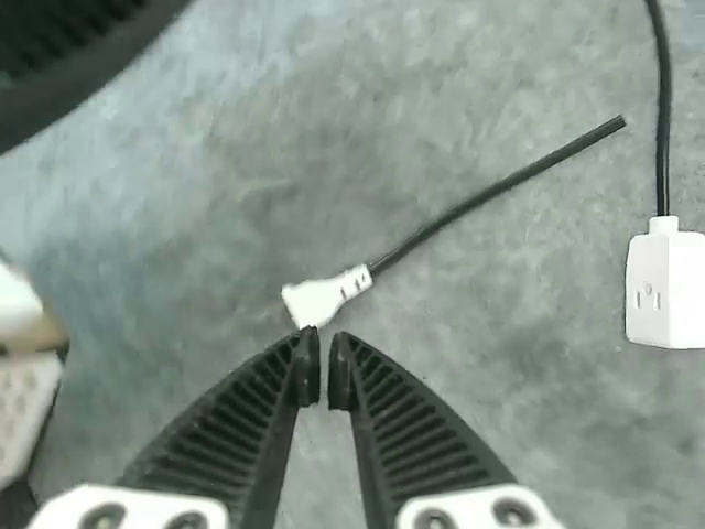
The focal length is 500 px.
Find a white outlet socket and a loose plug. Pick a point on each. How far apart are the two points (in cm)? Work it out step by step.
White outlet socket: pixel (663, 289), depth ≈ 21.1 cm
Loose plug: pixel (322, 299), depth ≈ 21.7 cm
Difference across the image ≈ 14.5 cm
Depth difference = 21.7 − 21.1 = 0.6 cm
Distance = √(difference across the image² + depth difference²) = √(14.5² + 0.6²) = 14.5 cm
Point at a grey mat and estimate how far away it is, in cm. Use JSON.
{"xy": [463, 376], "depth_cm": 23.0}
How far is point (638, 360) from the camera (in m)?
0.234
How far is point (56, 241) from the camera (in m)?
0.220
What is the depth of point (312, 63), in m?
0.226
